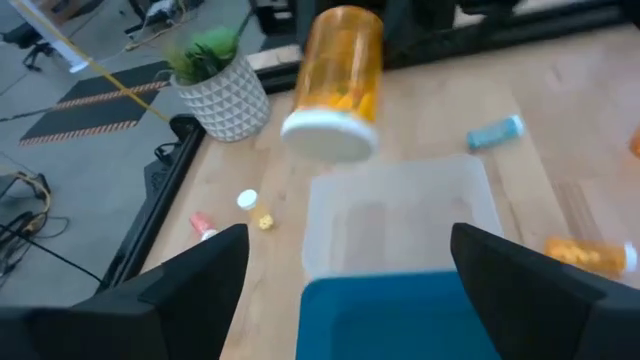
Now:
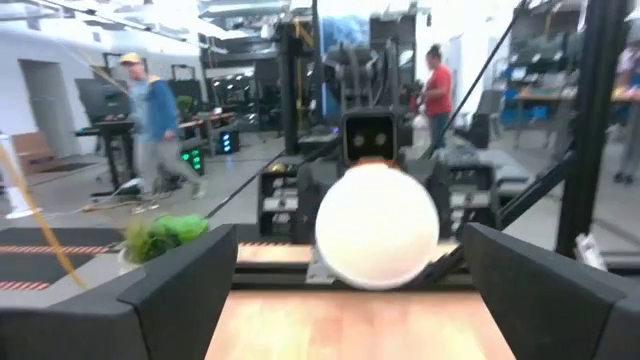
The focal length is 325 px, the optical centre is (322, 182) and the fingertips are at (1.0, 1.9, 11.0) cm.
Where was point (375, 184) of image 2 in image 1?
out of view
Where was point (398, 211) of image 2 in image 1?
out of view
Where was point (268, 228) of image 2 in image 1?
[271, 26]
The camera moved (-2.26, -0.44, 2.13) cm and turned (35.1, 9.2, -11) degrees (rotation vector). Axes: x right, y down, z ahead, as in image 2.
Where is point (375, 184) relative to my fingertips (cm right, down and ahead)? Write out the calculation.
In image 1: out of view, so can't triangulate
Estimated depth ~ 11.5 cm
Right of the camera = (x - centre x) * depth / focal length = (375 - 322) * 11.5 / 325 = 1.9 cm
Down from the camera = (y - centre y) * depth / focal length = (184 - 182) * 11.5 / 325 = 0.1 cm
Offset = (right, down, depth) - fingertips = (1.9, 0.1, 11.5) - (1.0, 1.9, 11.0) = (0.9, -1.8, 0.5) cm
Between the fingers? maybe
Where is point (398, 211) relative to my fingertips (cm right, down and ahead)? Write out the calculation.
In image 1: out of view, so can't triangulate
Estimated depth ~ 11.3 cm
Right of the camera = (x - centre x) * depth / focal length = (398 - 322) * 11.3 / 325 = 2.6 cm
Down from the camera = (y - centre y) * depth / focal length = (211 - 182) * 11.3 / 325 = 1.0 cm
Offset = (right, down, depth) - fingertips = (2.6, 1.0, 11.3) - (1.0, 1.9, 11.0) = (1.6, -0.9, 0.3) cm
Between the fingers? maybe
